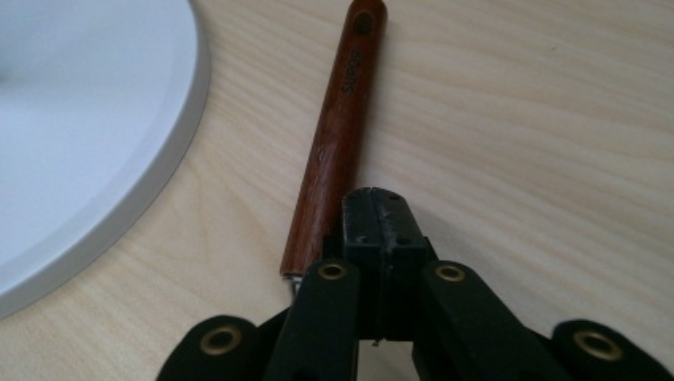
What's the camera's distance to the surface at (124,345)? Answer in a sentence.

The distance between the camera and the surface at (124,345) comes out to 117 millimetres.

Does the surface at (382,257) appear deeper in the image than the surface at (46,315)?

no

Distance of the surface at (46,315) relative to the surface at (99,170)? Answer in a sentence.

Going straight from the surface at (99,170) to the surface at (46,315) covers 55 millimetres.

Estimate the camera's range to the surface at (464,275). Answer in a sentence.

The camera sees the surface at (464,275) at a depth of 68 millimetres.

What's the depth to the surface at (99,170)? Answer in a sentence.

Seen from the camera, the surface at (99,170) lies at a depth of 135 millimetres.

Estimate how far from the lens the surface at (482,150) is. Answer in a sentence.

From the viewpoint of this photo, the surface at (482,150) is 135 millimetres away.

